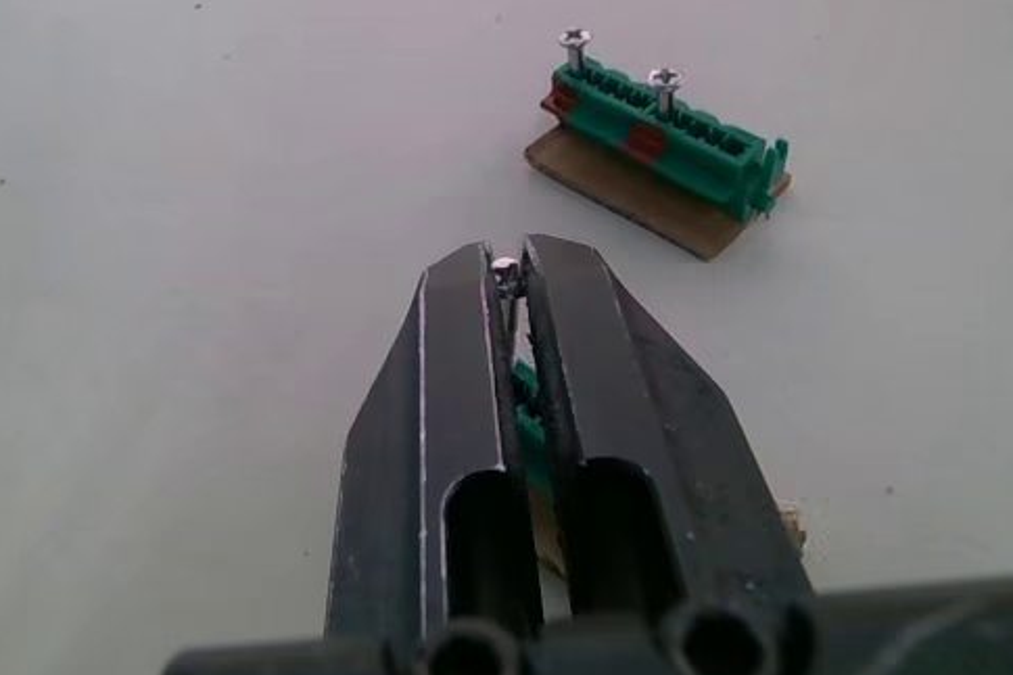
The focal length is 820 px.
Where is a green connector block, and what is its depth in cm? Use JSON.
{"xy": [717, 161], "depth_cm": 14.7}
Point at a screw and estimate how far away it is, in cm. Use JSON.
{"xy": [667, 82], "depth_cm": 15.3}
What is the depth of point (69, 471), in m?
0.13
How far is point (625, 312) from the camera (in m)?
0.08
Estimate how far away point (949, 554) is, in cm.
11.4
